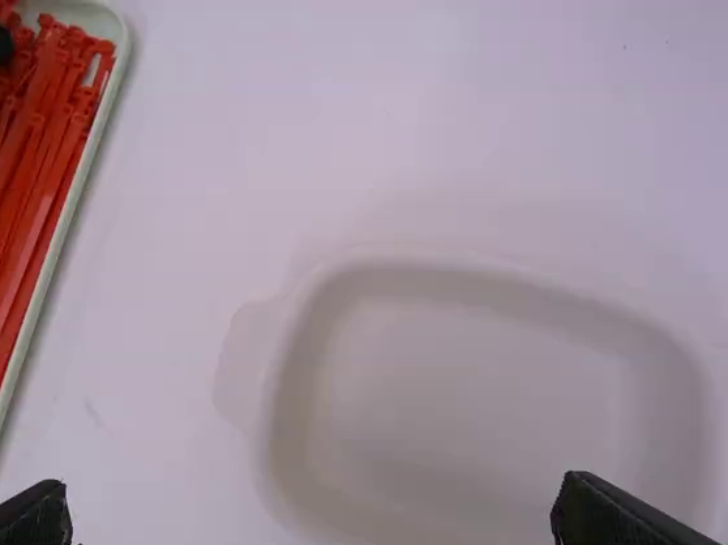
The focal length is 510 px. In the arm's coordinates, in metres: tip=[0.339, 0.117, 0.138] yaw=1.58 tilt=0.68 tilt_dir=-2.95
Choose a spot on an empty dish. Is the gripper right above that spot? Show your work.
Empty dish: at (469, 416)
Spot straight below the gripper: (368, 458)
Gap right in the image ≈ 0.051 m
Gap up in the image ≈ 0.021 m
Image right, in the arm's axes = (cos(yaw), sin(yaw)) = (cos(1.58), sin(1.58)) = (-0.009, 1.000)
Image up, in the arm's axes = (-sin(yaw), cos(yaw)) = (-1.000, -0.009)
Move = gap right × image right + gap up × image up = 0.051 × (-0.009, 1.000) + 0.021 × (-1.000, -0.009) = (-0.021, 0.051) m
Goal = tip + move = (0.339, 0.117) + (-0.021, 0.051) = (0.318, 0.168) m
Distance to move = √((-0.021)² + 0.051²) = 0.055 m
Lined up (within 0.02 m)? 0.055 ≥ 0.02, so no
